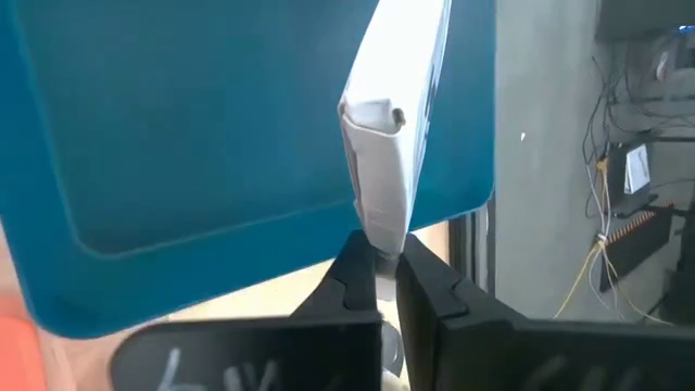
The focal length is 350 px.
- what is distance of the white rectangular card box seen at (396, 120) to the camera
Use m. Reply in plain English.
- The camera is separated from the white rectangular card box seen at (396, 120) by 0.057 m.
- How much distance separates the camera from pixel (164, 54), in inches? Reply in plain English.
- The range from the camera to pixel (164, 54) is 7.1 in.
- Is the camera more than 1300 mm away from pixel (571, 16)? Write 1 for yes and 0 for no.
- 1
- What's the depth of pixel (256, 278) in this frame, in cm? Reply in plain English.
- The camera is separated from pixel (256, 278) by 15.5 cm.
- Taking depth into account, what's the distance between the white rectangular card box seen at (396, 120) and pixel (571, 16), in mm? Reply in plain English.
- Measured point to point, the white rectangular card box seen at (396, 120) and pixel (571, 16) are 2463 mm apart.
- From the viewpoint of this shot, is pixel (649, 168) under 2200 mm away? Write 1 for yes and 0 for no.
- 0
